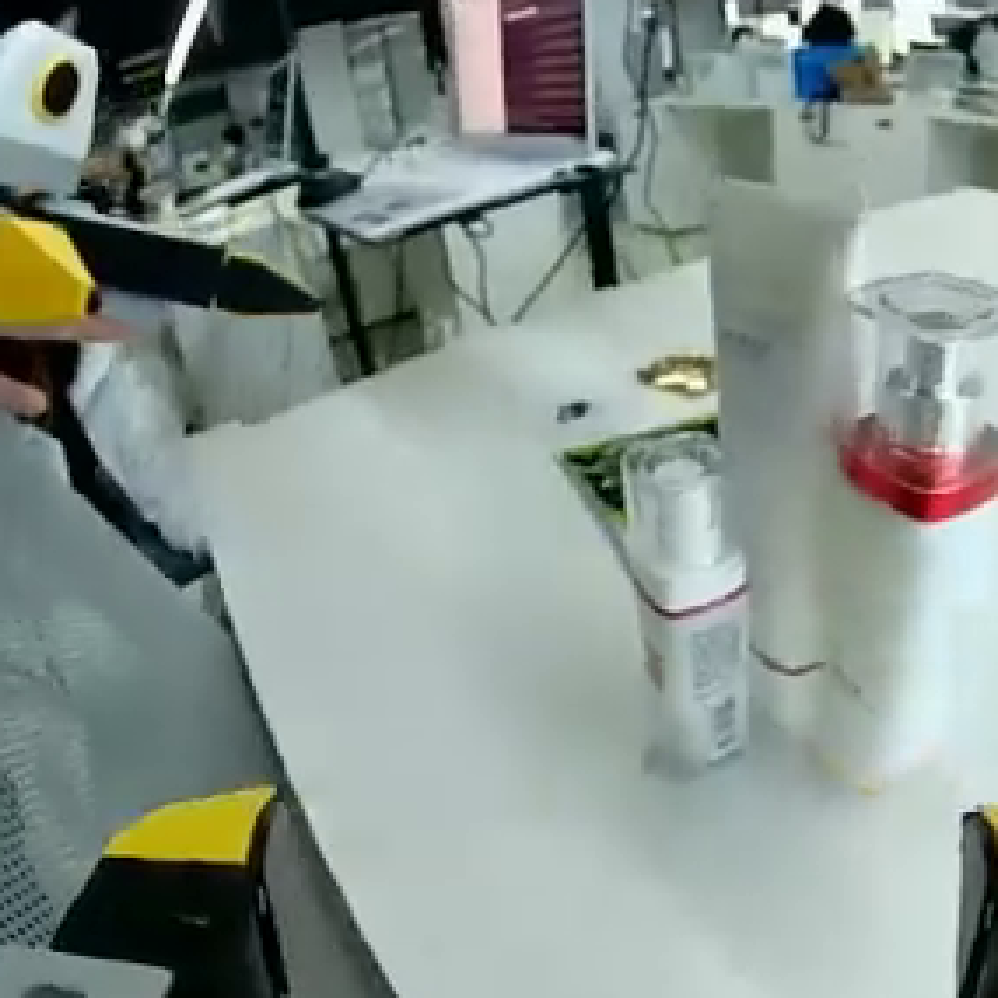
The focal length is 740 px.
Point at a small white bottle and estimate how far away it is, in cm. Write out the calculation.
Location: (684, 562)
Opposite edges: (640, 608), (745, 597)
Size in pixels = sqrt((745 - 640)^2 + (608 - 597)^2) = 106 px
Physical size ≈ 3.0 cm
Distance = focal length * physical size / size in pixels = 740 * 3.0 / 106 = 20.9 cm
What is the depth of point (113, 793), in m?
0.202
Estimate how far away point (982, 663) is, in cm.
26.7
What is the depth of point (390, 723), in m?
0.287
